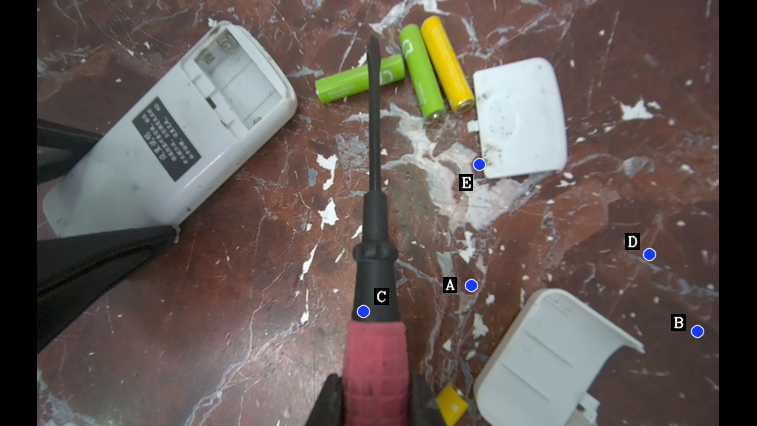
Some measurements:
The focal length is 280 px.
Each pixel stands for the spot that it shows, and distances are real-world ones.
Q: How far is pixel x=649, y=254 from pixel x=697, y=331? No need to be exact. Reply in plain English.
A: The distance from pixel x=649, y=254 to pixel x=697, y=331 is 3 centimetres.
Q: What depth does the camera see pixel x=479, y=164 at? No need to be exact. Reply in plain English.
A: From the lens, pixel x=479, y=164 is about 13 centimetres away.
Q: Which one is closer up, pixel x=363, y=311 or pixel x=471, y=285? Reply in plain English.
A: Measured from the camera, the closer of pixel x=363, y=311 and pixel x=471, y=285 is pixel x=363, y=311.
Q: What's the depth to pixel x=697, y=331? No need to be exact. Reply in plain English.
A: Seen from the camera, pixel x=697, y=331 lies at a depth of 11 centimetres.
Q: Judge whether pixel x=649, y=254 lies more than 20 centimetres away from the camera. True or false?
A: False
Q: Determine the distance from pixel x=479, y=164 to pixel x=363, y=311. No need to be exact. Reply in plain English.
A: Pixel x=479, y=164 and pixel x=363, y=311 sit about 8 centimetres from each other.
